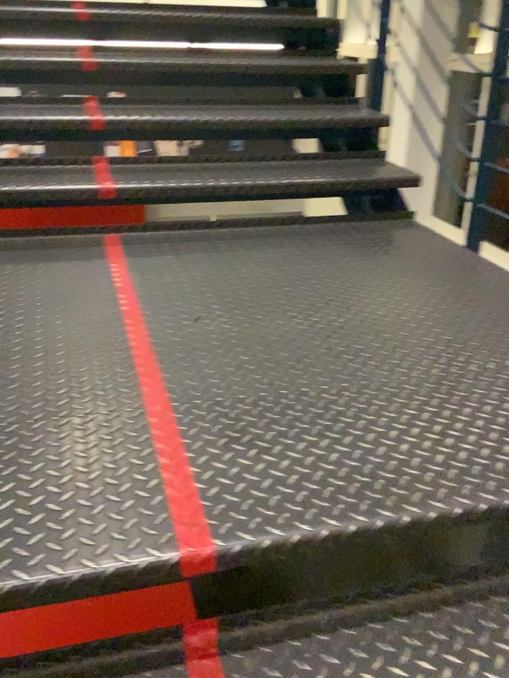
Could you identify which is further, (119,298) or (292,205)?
(292,205)

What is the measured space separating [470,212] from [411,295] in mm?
659

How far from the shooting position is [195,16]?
3029 mm

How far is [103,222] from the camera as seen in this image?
7.61ft

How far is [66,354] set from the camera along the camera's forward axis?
1.51m

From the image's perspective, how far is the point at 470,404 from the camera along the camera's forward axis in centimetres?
137

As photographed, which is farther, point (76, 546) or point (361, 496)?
point (361, 496)

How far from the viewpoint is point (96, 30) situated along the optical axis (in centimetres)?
295

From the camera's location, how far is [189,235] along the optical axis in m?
2.32

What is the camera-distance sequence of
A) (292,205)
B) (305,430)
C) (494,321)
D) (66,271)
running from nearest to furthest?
(305,430), (494,321), (66,271), (292,205)

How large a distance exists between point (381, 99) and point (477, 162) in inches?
30.2

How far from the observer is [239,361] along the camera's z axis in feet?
4.94

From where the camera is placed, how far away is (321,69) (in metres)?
3.05

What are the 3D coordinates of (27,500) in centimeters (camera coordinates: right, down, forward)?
(-34, 24, 107)

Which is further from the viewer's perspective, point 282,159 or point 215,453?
point 282,159

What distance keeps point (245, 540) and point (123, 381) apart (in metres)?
0.51

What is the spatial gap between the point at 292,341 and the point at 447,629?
702mm

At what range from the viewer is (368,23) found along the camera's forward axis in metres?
2.93

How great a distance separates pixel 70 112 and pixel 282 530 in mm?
2103

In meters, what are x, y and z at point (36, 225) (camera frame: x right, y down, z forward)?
(-0.71, -0.37, 2.28)

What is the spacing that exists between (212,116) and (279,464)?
1947mm

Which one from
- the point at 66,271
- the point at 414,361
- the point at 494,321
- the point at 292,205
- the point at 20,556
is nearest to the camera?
the point at 20,556

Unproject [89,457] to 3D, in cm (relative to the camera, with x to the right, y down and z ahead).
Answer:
(-27, 20, 118)
